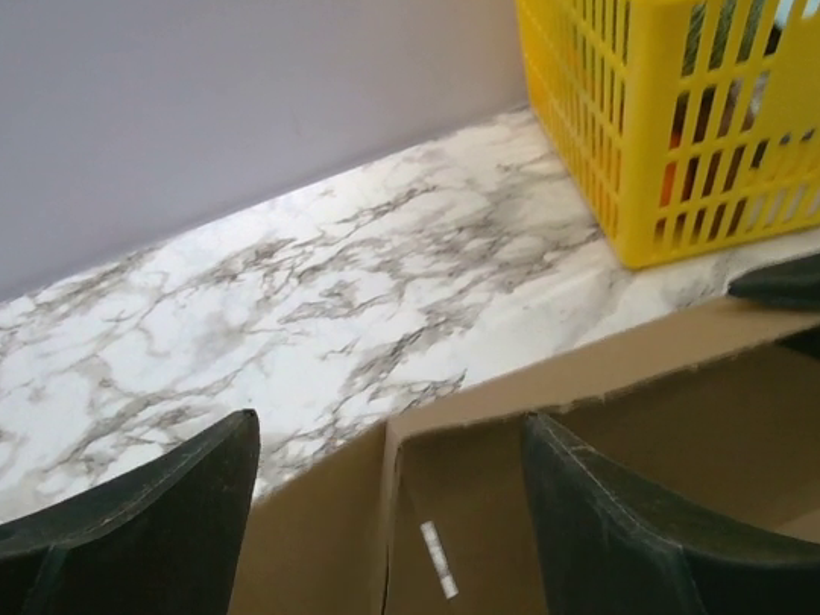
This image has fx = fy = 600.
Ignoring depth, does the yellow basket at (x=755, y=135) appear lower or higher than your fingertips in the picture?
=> Higher
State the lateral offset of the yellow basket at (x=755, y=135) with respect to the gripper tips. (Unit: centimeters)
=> 21.7cm right
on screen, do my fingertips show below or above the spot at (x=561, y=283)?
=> Below
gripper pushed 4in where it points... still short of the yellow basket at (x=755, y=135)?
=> Yes
